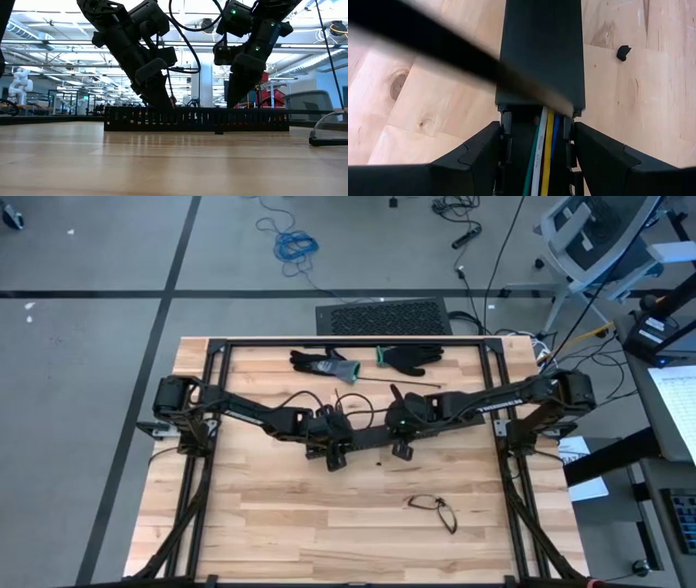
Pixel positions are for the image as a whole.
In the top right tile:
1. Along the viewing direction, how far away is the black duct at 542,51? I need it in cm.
Approx. 10.6 centimetres.
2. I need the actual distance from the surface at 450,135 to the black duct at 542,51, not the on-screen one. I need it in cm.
Approx. 9.6 centimetres.
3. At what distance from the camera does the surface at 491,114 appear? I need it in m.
Approx. 0.146 metres.
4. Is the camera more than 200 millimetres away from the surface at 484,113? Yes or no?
No.
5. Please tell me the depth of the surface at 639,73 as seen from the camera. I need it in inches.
Approx. 6.2 inches.
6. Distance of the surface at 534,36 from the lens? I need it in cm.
Approx. 10.8 centimetres.
